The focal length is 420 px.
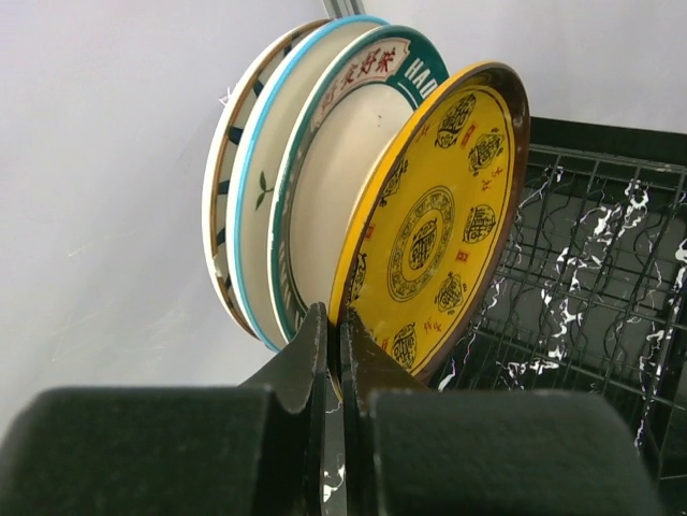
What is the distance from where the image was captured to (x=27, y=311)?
0.30m

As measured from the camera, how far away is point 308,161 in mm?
201

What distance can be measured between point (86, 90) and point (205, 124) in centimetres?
10.5

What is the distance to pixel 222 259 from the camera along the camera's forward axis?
7.80 inches

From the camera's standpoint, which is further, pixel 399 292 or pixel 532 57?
pixel 532 57

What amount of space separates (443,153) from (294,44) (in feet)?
0.29

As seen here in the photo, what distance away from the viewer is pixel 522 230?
1.759ft

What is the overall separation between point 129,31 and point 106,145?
0.09 meters

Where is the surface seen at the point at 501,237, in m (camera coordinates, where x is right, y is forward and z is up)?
(0.087, 0.232, 0.014)

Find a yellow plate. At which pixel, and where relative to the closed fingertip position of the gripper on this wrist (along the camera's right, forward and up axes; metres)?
[429,215], offset (0.041, 0.046, 0.041)

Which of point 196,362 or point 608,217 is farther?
point 608,217

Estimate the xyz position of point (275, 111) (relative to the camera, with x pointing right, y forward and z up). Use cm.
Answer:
(-2.9, 17.5, 6.3)

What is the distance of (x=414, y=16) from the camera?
465mm

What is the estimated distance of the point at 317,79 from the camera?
18.4 centimetres

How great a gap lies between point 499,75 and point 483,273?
109mm

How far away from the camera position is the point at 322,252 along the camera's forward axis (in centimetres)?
22.6

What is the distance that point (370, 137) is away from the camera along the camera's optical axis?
0.786ft

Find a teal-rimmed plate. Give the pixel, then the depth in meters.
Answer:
(322, 183), 0.214 meters

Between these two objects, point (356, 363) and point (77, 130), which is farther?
point (77, 130)
